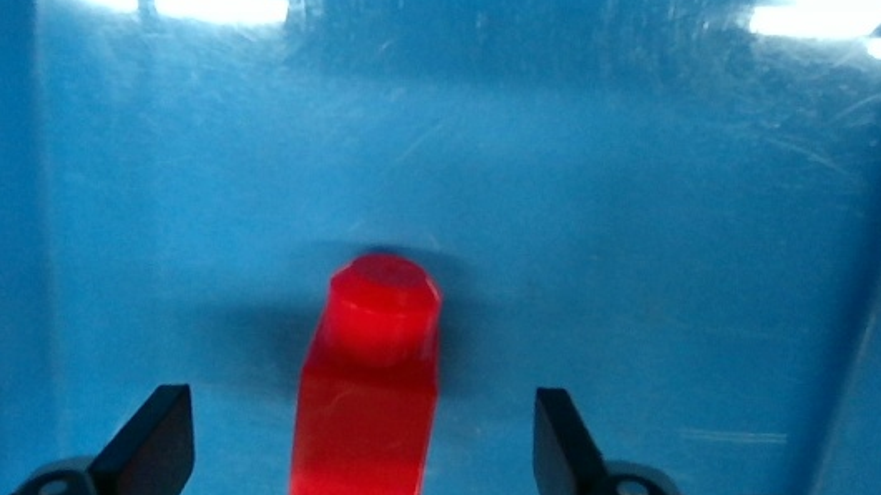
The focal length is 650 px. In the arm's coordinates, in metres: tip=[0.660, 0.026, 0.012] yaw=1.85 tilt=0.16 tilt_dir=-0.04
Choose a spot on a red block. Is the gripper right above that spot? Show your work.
Red block: at (363, 416)
Spot straight below the gripper: (362, 431)
Gap right in the picture ≈ 0.002 m
Gap up in the picture ≈ 0.016 m
Picture right, in the arm's axes = (cos(yaw), sin(yaw)) = (cos(1.85), sin(1.85)) = (-0.276, 0.961)
Picture up, in the arm's axes = (-sin(yaw), cos(yaw)) = (-0.961, -0.276)
Move = gap right × picture right + gap up × picture up = 0.002 × (-0.276, 0.961) + 0.016 × (-0.961, -0.276) = (-0.016, -0.002) m
New position = tip + move = (0.660, 0.026) + (-0.016, -0.002) = (0.644, 0.024) m
Length of the move = √((-0.016)² + (-0.002)²) = 0.016 m
Lined up (within 0.02 m)? 0.016 < 0.02, so yes
